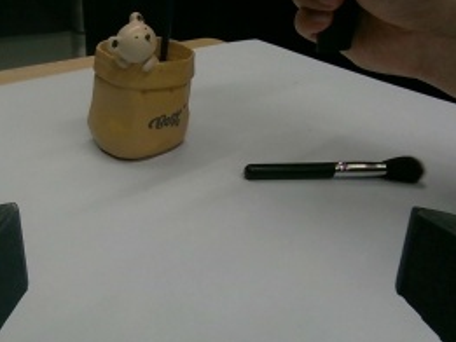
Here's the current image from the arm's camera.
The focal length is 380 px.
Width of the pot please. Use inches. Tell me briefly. 2.9 in
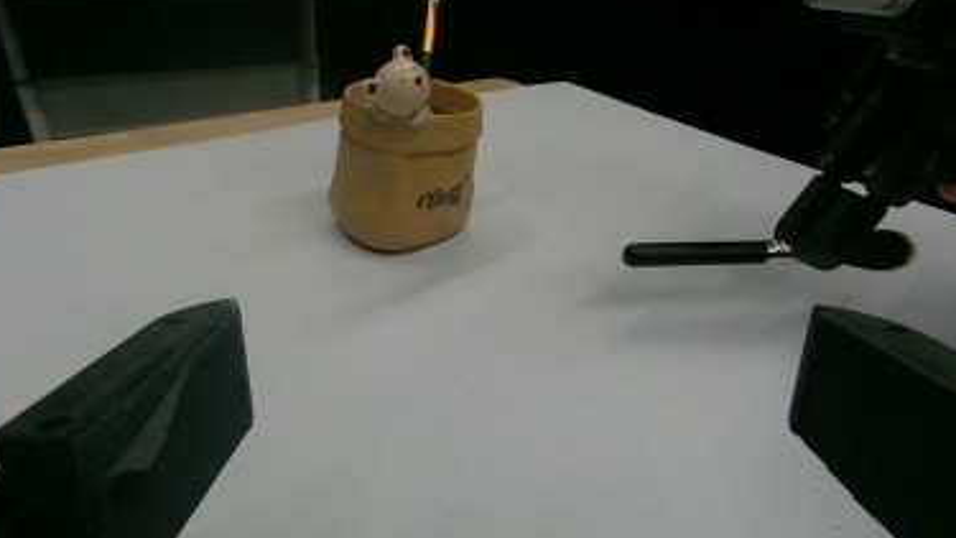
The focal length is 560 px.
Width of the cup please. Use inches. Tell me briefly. 2.9 in
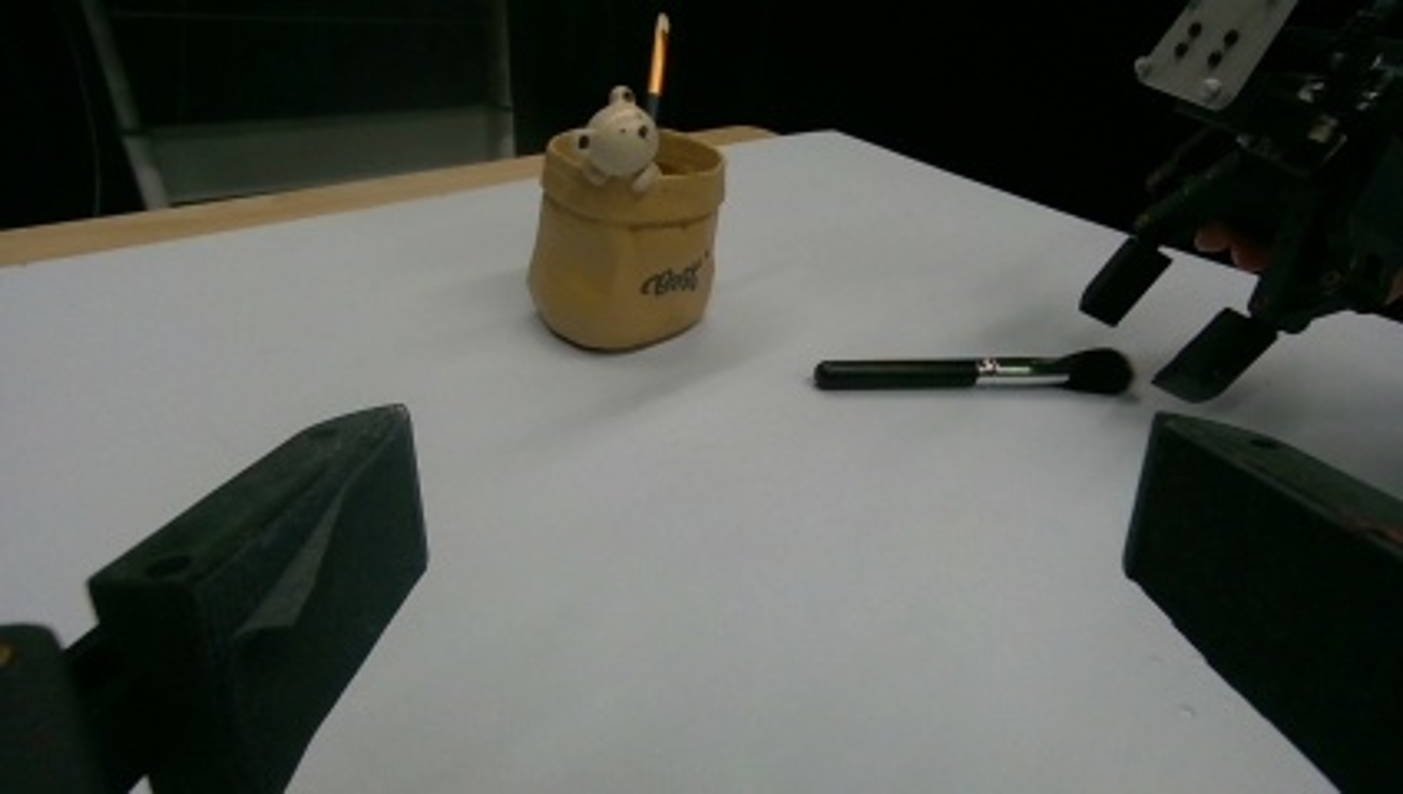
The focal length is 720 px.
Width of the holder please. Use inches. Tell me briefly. 3.0 in
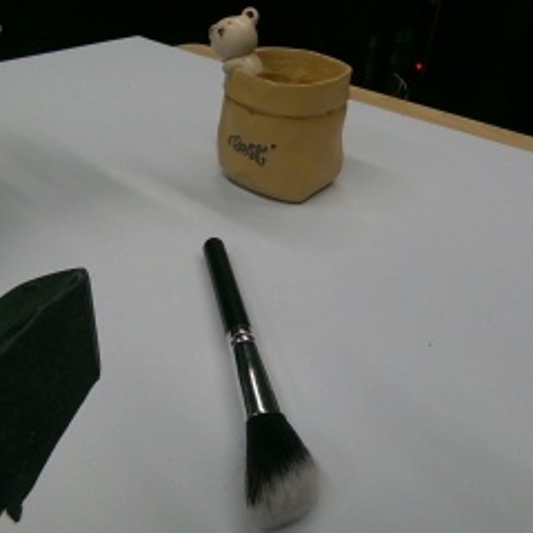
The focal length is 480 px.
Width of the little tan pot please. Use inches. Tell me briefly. 3.0 in
